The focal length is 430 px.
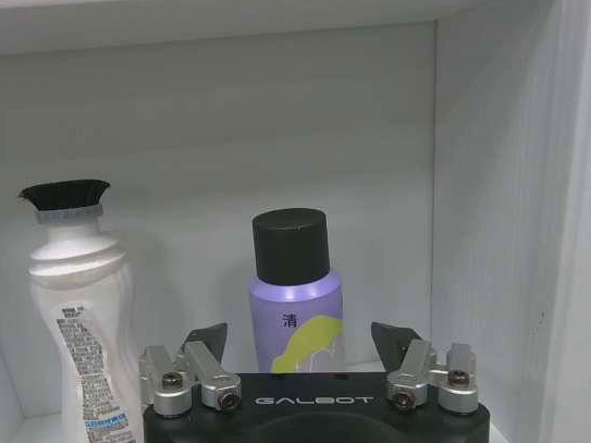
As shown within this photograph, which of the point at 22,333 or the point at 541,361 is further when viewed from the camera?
the point at 22,333

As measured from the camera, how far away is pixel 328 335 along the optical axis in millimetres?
191

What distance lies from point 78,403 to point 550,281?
203mm

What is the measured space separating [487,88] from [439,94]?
0.05 metres

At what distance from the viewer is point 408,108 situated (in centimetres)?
24.8

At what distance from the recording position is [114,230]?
0.776 ft

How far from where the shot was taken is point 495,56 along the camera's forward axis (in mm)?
189

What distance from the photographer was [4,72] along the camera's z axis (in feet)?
0.68

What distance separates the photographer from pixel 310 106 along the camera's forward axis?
9.38 inches

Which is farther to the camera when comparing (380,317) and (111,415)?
(380,317)

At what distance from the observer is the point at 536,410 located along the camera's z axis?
0.18 metres

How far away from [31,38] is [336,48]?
0.14 metres

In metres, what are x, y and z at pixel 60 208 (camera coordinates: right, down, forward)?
(-0.098, -0.005, 0.173)

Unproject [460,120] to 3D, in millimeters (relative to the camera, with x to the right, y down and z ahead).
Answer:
(85, -52, 224)

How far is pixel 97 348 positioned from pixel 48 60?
14.3cm

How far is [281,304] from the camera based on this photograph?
0.18m

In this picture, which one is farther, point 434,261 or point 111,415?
point 434,261
